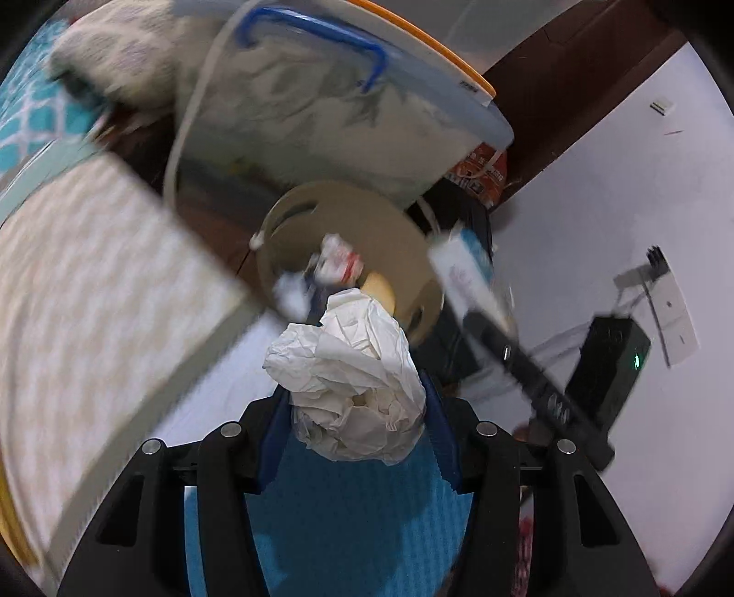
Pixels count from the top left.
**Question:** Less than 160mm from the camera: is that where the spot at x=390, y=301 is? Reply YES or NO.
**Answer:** NO

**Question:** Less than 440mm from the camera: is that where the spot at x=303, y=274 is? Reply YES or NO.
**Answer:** YES

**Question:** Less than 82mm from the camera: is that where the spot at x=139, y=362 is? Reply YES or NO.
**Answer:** NO

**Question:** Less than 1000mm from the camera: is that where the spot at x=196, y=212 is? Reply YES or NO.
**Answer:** YES

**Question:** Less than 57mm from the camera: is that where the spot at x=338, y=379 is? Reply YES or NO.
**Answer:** NO

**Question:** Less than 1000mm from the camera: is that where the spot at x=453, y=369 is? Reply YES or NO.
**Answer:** YES

